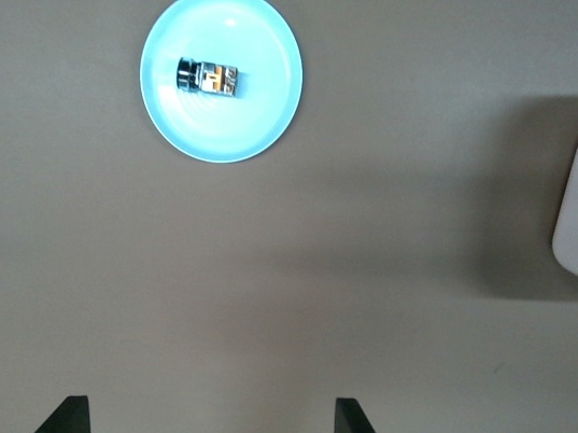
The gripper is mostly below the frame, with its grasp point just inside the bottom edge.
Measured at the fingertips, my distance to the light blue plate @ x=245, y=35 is 0.444 meters.
